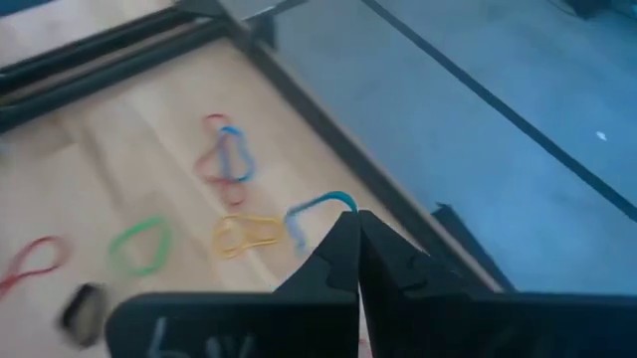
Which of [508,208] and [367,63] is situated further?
[367,63]

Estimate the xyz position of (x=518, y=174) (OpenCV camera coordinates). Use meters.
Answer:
(1.007, -0.015, 1.597)

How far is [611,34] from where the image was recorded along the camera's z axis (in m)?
2.11

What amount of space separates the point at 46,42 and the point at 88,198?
24.1 cm

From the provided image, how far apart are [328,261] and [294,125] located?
358 mm

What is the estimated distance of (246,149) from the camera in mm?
394

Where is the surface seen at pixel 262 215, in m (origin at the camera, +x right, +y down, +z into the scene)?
(-0.059, 0.042, 0.358)

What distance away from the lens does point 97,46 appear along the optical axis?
405mm

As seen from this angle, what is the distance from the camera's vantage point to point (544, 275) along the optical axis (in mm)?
1368

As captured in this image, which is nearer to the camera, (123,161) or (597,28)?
(123,161)

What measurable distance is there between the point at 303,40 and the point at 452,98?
3.015 ft

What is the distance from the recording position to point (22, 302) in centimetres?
29.6

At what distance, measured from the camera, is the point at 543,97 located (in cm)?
180.4

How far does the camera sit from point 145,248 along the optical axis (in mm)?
330

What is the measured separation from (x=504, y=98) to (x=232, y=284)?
192.0 centimetres

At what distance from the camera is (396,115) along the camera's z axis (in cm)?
169.7

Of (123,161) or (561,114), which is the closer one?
(123,161)

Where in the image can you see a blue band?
(337,196)
